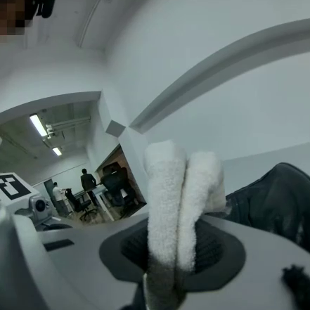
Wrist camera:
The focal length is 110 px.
depth gap the point at (236, 121) vs the cloth near (178, 184) (mm) = 523
range to the point at (117, 171) (mm) = 1917
farther one between the point at (211, 137) and the point at (84, 154) = point at (84, 154)
the point at (135, 183) depth (from camera) (mm) = 2178
straight-line distance the cloth near (178, 184) to the point at (117, 171) (mm) = 1992
